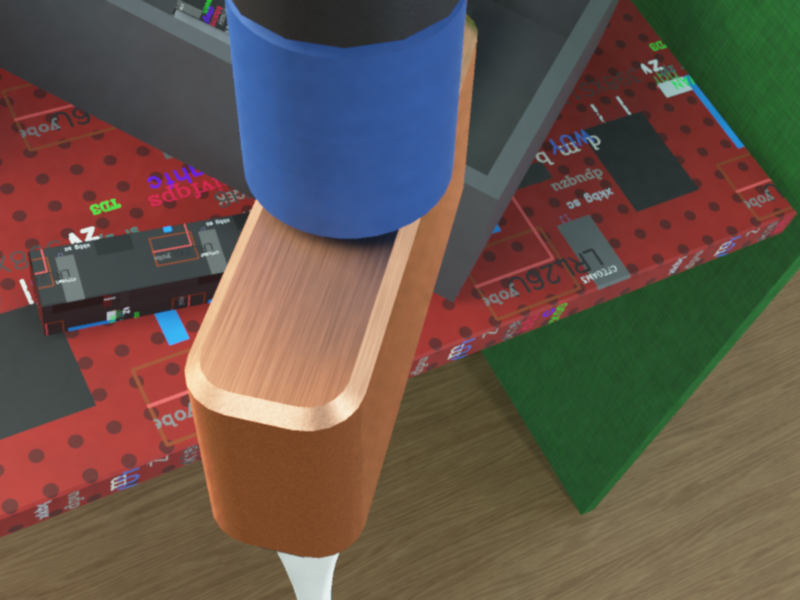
Is the box at <132, 273> at less than 100cm from the camera? Yes.
Check whether the spot at <358, 129> lies at a greater depth than the spot at <213, 7>. No.
In the actual world, the box at <132, 273> is how far from the spot at <739, 553>? A rough figure will do. As the crow flies, the box at <132, 273> to the spot at <739, 553> is 101cm.
Does the spot at <579, 11> appear closer to the camera than the spot at <509, 491> in this picture? Yes.
